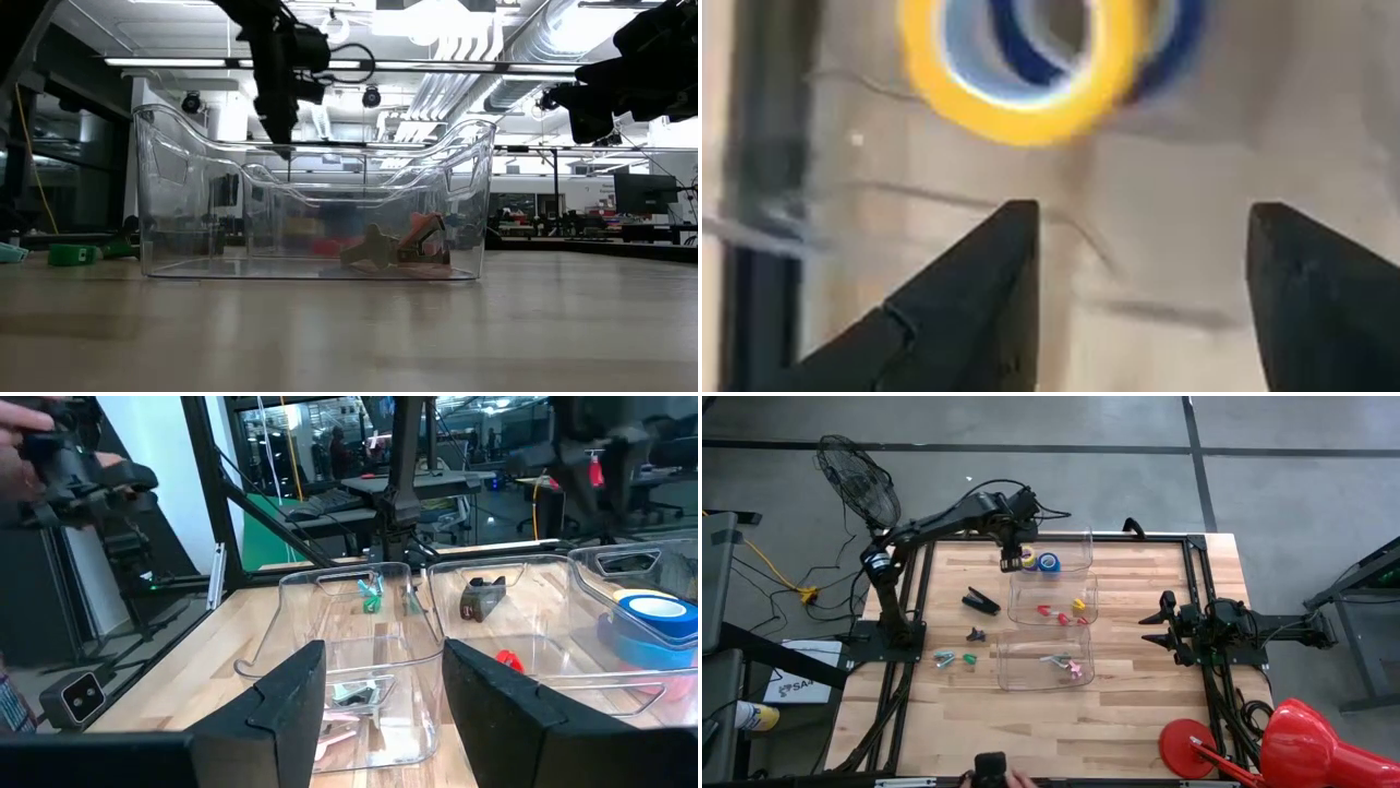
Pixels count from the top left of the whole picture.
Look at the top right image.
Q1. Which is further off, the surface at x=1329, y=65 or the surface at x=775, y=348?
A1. the surface at x=775, y=348

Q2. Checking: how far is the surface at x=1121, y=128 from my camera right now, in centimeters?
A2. 27.7 centimetres

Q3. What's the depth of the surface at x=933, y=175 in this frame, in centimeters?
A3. 28.9 centimetres

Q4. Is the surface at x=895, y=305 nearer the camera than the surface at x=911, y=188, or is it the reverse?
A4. the surface at x=895, y=305

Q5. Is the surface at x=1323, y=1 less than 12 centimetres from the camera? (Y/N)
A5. N

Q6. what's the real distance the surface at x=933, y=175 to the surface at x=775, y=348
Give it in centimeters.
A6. 8.2 centimetres

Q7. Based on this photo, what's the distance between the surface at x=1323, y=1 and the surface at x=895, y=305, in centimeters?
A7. 21.3 centimetres

